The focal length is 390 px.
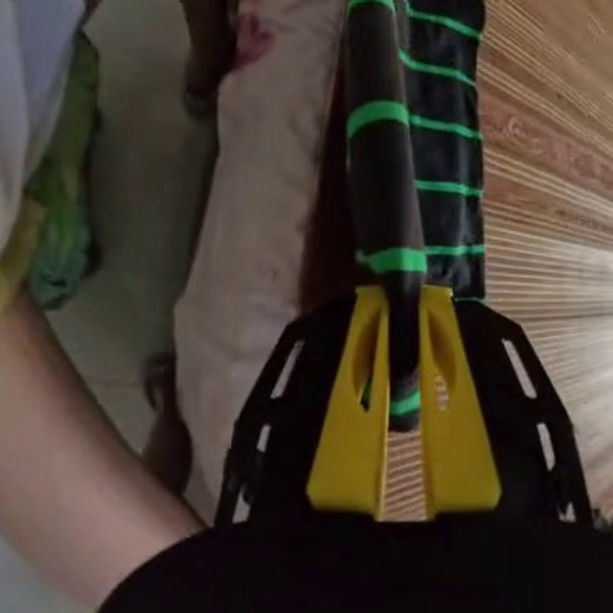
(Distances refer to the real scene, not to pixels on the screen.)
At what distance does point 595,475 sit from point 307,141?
754 millimetres

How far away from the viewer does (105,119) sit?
2.492 ft

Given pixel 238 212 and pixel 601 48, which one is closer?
pixel 238 212

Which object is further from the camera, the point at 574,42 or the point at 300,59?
the point at 574,42

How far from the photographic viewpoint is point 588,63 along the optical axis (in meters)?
0.509

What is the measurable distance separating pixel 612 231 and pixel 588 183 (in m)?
0.123

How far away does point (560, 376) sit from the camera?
0.508 m

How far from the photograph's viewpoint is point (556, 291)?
1.605ft

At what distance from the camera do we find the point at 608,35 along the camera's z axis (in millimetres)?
541

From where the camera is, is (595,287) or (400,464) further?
(595,287)

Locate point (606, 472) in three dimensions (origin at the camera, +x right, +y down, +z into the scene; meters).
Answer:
(0.561, 0.360, 0.593)

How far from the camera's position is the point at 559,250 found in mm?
487

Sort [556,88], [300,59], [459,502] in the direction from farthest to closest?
[556,88] > [300,59] > [459,502]

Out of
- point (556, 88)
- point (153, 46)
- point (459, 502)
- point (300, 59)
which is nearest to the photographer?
point (459, 502)

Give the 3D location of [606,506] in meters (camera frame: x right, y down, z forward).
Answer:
(0.573, 0.444, 0.597)

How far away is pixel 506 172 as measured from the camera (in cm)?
42.4

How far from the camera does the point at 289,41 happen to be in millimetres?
350

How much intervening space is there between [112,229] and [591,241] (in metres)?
0.932

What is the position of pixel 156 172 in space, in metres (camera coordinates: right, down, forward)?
(-0.343, -0.280, 0.822)

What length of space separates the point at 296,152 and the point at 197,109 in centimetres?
62.1

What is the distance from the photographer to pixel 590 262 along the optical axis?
1.731ft

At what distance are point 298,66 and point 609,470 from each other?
34.46 inches

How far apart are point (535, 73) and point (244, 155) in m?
0.447
